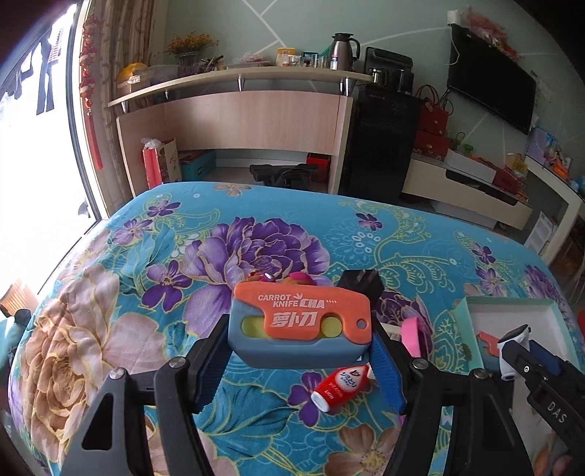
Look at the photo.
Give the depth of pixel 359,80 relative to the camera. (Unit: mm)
685 mm
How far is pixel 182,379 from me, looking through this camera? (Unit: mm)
63 mm
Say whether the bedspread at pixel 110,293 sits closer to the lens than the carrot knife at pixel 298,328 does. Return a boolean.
False
